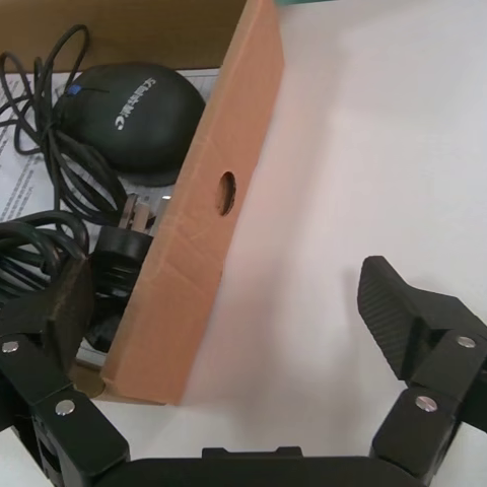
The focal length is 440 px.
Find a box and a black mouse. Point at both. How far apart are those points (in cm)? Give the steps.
Box: at (185, 35), depth ≈ 23.5 cm
Black mouse: at (131, 106), depth ≈ 21.3 cm
Offset across the image ≈ 5.2 cm
Depth offset = 23.5 − 21.3 = 2.2 cm
Straight-line distance = √(offset across the image² + depth offset²) = √(5.2² + 2.2²) = 5.6 cm
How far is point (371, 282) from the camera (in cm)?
14.2
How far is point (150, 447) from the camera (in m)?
0.19
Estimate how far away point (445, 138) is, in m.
0.19
